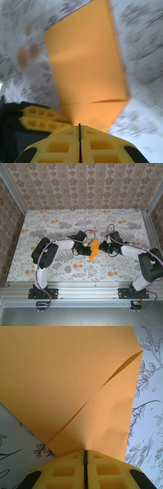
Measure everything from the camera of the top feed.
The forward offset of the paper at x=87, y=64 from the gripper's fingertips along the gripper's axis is 7.0 centimeters.
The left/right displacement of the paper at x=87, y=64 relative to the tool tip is 1.0 centimeters right.
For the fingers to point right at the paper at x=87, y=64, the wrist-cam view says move up.
